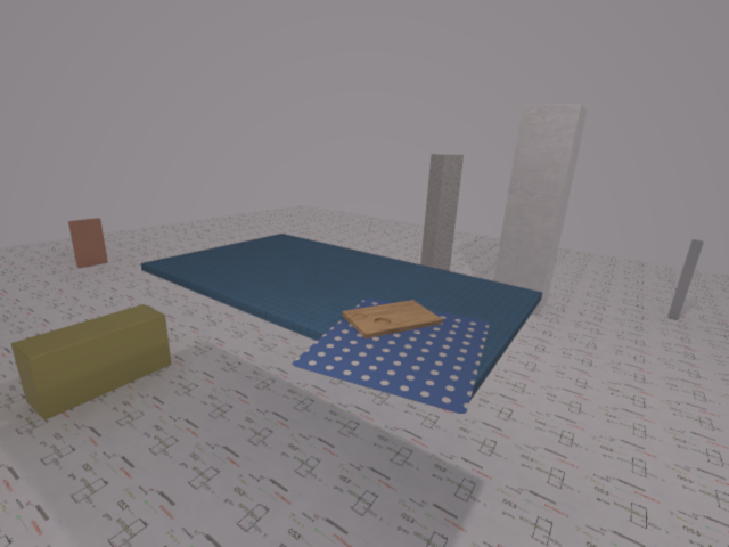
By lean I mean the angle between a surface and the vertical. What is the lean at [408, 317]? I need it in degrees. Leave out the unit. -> 90
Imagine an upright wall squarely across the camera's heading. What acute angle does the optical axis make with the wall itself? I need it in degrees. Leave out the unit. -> 72
